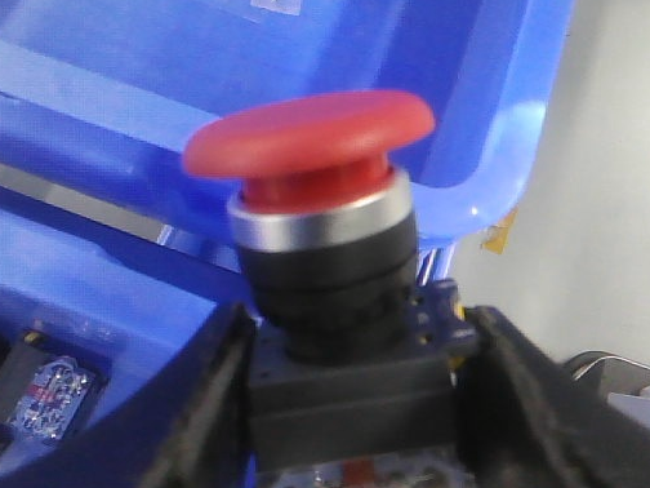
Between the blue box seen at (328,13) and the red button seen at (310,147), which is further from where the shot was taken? The blue box
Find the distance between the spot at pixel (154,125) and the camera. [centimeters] 18.5 cm
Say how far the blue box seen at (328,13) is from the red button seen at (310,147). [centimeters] 33.4 cm
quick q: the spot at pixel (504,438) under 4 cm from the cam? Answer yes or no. No
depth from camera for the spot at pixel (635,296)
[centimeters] 115.2 cm
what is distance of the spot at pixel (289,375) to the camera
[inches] 4.1 in
